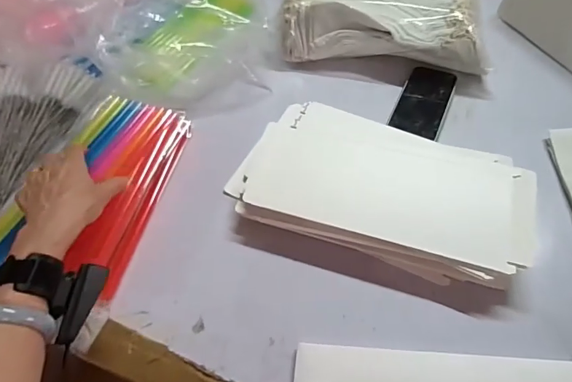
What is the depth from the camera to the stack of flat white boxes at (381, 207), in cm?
51.9
